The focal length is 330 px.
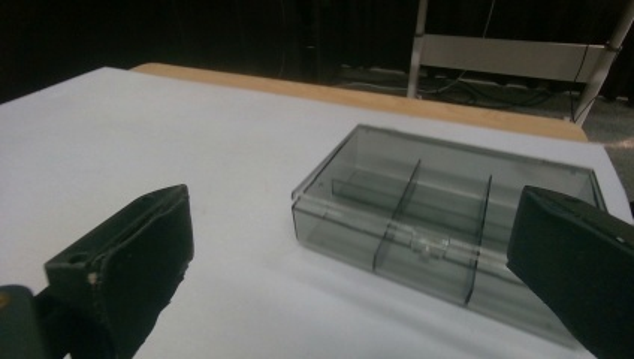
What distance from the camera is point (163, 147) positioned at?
15.04 inches

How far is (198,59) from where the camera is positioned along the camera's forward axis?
1.51 meters

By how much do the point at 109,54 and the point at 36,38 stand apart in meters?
0.25

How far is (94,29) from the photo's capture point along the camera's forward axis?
97.9 centimetres

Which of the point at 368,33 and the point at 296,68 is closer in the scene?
the point at 296,68

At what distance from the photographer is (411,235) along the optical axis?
0.19m

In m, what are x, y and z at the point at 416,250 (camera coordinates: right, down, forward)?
(0.060, 0.042, 0.193)

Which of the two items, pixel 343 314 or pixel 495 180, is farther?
pixel 495 180

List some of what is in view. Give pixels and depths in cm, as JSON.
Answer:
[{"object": "box", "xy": [419, 217], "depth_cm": 27.1}]

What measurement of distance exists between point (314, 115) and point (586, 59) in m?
1.46

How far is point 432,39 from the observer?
153.0 centimetres

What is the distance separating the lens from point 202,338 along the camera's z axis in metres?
0.20

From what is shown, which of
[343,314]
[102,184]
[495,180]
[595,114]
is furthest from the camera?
[595,114]

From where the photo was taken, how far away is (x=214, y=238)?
263 mm

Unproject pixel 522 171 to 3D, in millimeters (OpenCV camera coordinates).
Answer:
(161, -7, 251)

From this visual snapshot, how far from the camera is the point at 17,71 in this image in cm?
72.9

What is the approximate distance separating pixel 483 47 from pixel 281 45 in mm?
924

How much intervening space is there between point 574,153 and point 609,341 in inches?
13.70
